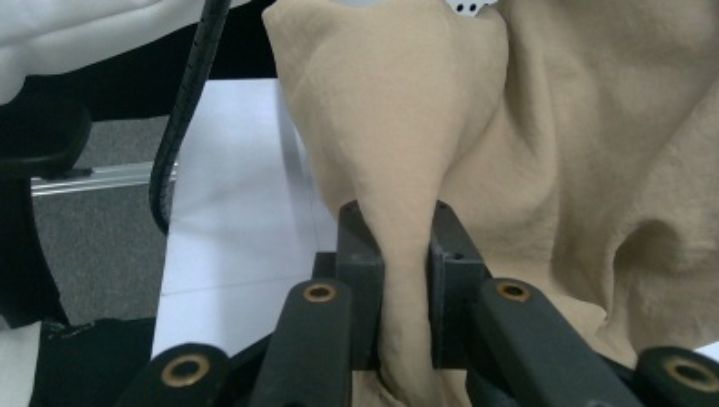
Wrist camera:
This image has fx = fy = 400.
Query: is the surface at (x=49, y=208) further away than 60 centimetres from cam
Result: yes
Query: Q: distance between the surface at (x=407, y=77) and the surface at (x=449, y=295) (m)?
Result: 0.051 metres
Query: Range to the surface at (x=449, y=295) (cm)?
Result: 7.9 centimetres
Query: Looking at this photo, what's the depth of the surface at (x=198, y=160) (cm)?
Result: 33.5 centimetres
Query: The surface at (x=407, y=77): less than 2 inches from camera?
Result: no
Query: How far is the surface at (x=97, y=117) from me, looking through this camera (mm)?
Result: 1133 millimetres
